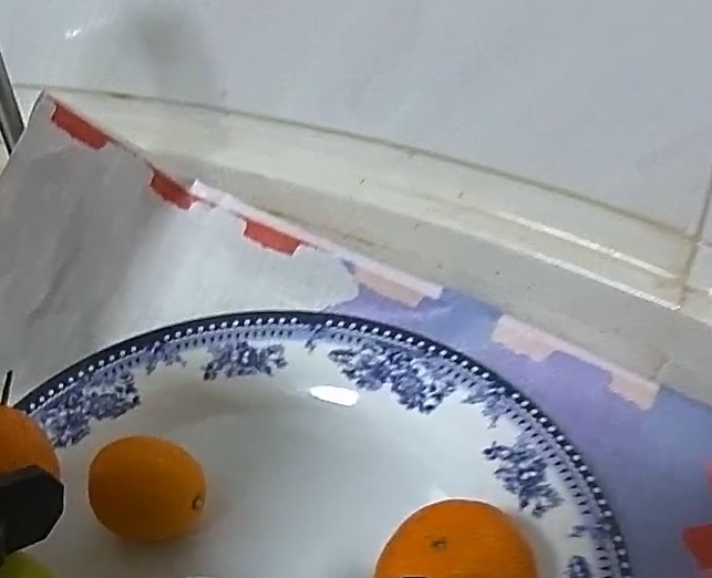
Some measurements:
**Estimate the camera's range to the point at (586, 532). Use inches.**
7.0 inches or so.

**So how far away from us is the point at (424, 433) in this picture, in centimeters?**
Looks like 21.5 centimeters.

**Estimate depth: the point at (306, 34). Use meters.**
Depth: 0.253 meters.

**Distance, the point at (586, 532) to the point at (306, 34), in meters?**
That's roughly 0.201 meters.

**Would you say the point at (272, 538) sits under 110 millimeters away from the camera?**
nope

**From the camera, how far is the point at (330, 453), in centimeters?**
Roughly 21.3 centimeters from the viewpoint.

